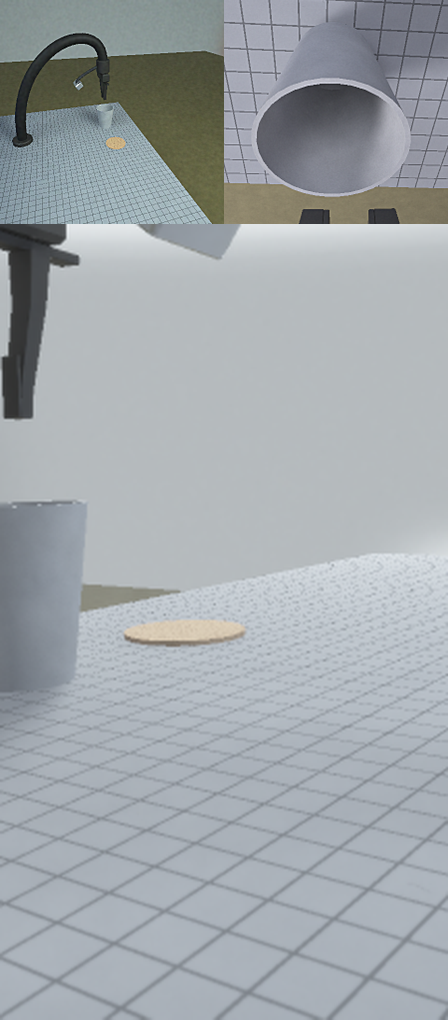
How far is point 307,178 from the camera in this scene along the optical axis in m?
0.211

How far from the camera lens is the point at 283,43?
0.261m

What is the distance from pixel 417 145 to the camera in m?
0.329

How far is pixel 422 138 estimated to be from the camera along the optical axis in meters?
0.322

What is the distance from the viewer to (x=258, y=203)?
1474 millimetres

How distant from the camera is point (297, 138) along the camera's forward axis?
0.750 feet

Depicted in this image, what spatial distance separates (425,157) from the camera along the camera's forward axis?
339 mm

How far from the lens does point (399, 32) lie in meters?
0.254

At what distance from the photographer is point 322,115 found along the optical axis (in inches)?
10.17
